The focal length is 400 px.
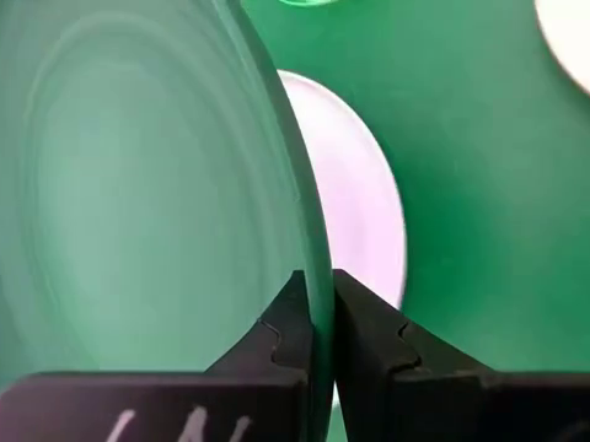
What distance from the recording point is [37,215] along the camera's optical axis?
0.192 meters

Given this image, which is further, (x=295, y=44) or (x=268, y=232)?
(x=295, y=44)

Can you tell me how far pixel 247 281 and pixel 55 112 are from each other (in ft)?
0.391

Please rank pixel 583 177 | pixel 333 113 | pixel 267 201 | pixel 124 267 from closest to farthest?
1. pixel 267 201
2. pixel 124 267
3. pixel 583 177
4. pixel 333 113

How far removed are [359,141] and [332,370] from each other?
186 mm

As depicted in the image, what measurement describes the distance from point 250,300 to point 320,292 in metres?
0.054

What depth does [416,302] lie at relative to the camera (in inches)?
9.35

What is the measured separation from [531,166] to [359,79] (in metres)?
0.117

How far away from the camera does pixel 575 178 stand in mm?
200

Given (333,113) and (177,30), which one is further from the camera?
(333,113)

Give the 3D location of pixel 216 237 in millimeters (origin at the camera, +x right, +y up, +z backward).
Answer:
(-27, -6, -136)

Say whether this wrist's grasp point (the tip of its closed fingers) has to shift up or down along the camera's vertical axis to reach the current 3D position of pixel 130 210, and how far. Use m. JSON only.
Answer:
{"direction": "up", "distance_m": 0.024}

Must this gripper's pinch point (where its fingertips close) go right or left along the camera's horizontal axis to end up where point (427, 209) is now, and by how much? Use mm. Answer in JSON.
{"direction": "right", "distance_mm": 71}

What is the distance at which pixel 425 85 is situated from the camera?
0.242m

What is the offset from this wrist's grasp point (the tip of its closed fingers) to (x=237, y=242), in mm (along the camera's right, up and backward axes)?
(-25, 13, -22)

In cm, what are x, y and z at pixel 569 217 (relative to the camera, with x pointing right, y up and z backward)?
(13.6, 0.1, -20.1)

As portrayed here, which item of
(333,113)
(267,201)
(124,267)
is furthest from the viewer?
(333,113)

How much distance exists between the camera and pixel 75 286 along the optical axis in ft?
0.597

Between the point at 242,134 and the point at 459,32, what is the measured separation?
0.177m

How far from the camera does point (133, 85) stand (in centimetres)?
14.5

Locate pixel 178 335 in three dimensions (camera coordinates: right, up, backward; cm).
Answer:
(-4.4, -4.4, -14.9)

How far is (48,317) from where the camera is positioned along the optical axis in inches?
7.53

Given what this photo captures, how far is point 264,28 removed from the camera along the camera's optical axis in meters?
0.309

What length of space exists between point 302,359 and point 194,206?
9.1 centimetres

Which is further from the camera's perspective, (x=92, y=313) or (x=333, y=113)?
(x=333, y=113)

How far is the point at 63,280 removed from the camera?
0.187 metres

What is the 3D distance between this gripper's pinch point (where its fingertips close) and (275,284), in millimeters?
17
